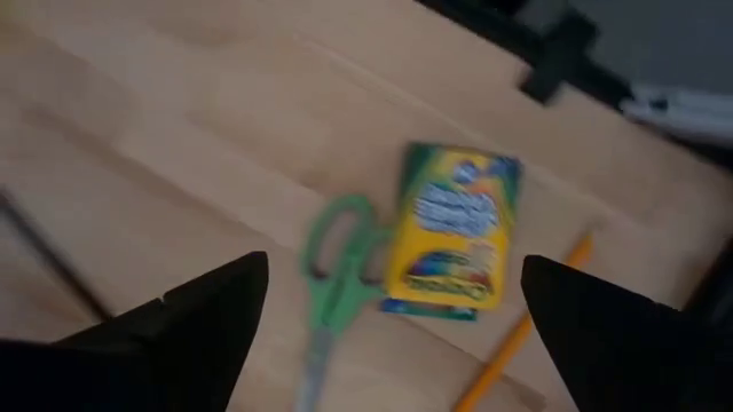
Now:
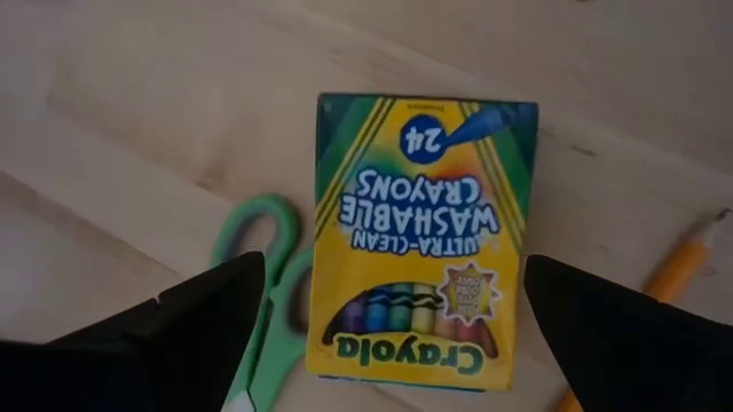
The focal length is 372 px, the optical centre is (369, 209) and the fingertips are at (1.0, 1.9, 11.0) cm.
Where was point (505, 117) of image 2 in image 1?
[506, 166]
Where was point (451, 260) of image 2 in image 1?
[473, 238]
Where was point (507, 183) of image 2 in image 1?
[504, 200]
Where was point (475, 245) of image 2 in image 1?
[486, 231]
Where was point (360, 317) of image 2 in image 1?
[420, 267]
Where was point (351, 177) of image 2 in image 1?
[423, 189]
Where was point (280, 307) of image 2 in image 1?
[356, 266]
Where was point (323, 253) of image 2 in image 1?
[404, 229]
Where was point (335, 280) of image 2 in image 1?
[409, 245]
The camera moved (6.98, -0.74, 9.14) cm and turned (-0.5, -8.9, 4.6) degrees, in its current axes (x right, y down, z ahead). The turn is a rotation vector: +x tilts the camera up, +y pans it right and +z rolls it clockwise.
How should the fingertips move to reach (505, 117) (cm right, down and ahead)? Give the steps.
Match in image 1: (506, 166)
Lens distortion: small
Corrected for the turn = (506, 166) rotated by (0.5, 8.9, -4.6) degrees = (572, 145)
Shift in x = 572 - 505 = 67 px
Pixels from centre = 572 - 369 = 203 px
Depth = (focal length · move right - pixels from centre · move ahead) / shift = (372 · 6.98 - 203 · 9.14) / 67 = (2596.56 - 1855.42) / 67 = 741.14 / 67 = 11.1 cm
Right of the camera = (x - centre x) · depth / focal length = (505 - 369) · 11.1 / 372 = 4.1 cm
Down from the camera = (y - centre y) · depth / focal length = (117 - 209) · 11.1 / 372 = -2.7 cm
Offset = (right, down, depth) - fingertips = (4.1, -2.7, 11.1) - (1.0, 1.9, 11.0) = (3.1, -4.6, 0.1) cm
Between the fingers? no
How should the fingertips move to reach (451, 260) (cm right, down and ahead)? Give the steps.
Match in image 1: (473, 238)
Lens distortion: small
Corrected for the turn = (473, 238) rotated by (0.5, 8.9, -4.6) degrees = (541, 225)
Shift in x = 541 - 451 = 90 px
Pixels from centre = 541 - 369 = 172 px
Depth = (focal length · move right - pixels from centre · move ahead) / shift = (372 · 6.98 - 172 · 9.14) / 90 = (2596.56 - 1572.08) / 90 = 1024.48 / 90 = 11.4 cm
Right of the camera = (x - centre x) · depth / focal length = (451 - 369) · 11.4 / 372 = 2.5 cm
Down from the camera = (y - centre y) · depth / focal length = (260 - 209) · 11.4 / 372 = 1.6 cm
Offset = (right, down, depth) - fingertips = (2.5, 1.6, 11.4) - (1.0, 1.9, 11.0) = (1.5, -0.3, 0.4) cm
Between the fingers? maybe
